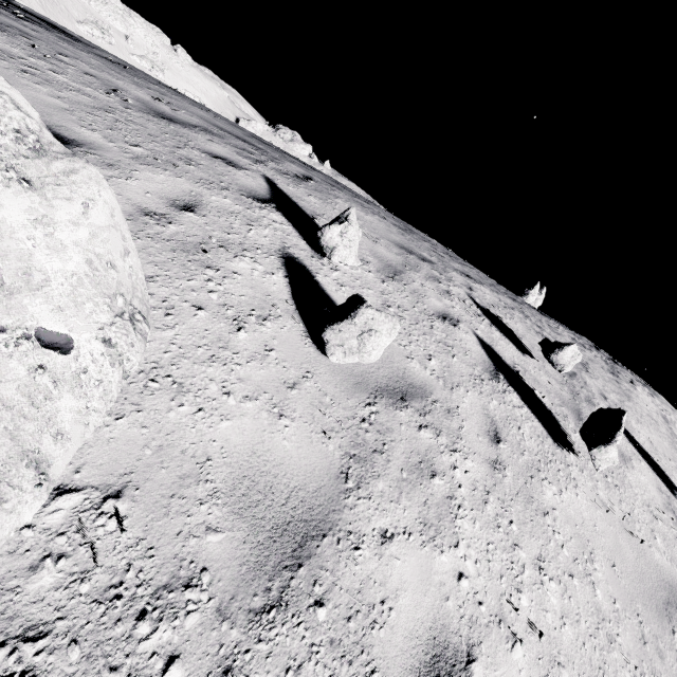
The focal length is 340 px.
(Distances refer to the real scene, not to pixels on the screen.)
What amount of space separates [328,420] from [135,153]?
343cm

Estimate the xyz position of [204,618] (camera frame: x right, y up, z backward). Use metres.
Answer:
(-0.61, -1.28, -1.55)

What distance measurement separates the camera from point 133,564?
153 cm

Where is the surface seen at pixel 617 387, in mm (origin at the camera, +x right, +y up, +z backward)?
(8189, -1445, -9945)

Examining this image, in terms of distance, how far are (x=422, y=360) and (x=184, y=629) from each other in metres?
3.21

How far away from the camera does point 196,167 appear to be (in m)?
4.15

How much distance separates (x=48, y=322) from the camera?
1.70 meters

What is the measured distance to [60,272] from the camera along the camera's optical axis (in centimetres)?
178

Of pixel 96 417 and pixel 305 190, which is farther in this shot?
pixel 305 190

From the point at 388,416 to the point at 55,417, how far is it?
92.3 inches

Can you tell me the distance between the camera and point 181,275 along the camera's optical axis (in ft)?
9.07

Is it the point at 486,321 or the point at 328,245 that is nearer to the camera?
the point at 328,245

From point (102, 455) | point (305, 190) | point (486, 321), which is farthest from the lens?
point (486, 321)

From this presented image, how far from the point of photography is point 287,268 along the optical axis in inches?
144

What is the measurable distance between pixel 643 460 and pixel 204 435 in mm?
8168

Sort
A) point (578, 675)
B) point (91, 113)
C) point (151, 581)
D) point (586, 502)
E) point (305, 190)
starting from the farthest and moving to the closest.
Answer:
point (305, 190) → point (586, 502) → point (91, 113) → point (578, 675) → point (151, 581)

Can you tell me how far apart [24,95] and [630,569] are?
26.4ft

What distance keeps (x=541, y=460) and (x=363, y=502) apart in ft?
9.50

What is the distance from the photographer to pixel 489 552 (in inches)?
108

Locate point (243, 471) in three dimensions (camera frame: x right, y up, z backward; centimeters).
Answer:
(-58, -81, -206)

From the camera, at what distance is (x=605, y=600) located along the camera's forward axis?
3.24 metres

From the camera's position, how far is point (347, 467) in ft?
8.16
